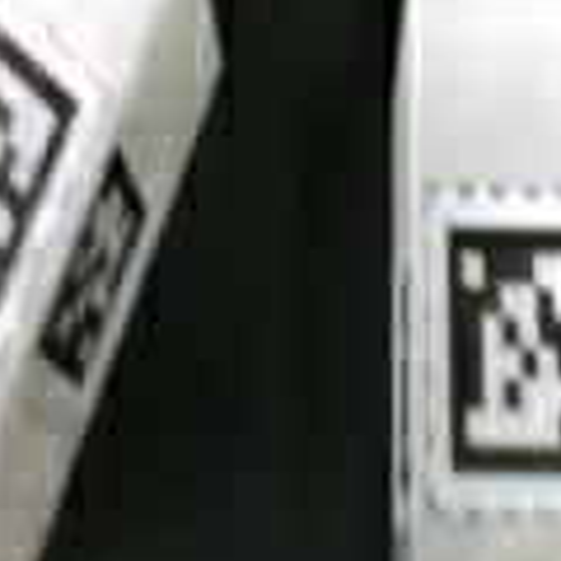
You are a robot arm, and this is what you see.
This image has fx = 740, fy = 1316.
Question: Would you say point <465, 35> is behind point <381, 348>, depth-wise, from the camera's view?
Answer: no

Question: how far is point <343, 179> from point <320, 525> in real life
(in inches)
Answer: Roughly 1.4 in.

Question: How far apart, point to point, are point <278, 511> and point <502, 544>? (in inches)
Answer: Looks like 1.7 in.

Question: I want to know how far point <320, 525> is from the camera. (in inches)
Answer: The camera is 5.0 in from point <320, 525>.

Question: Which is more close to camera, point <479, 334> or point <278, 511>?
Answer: point <479, 334>

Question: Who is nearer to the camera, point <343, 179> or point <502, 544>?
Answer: Point <502, 544> is nearer.

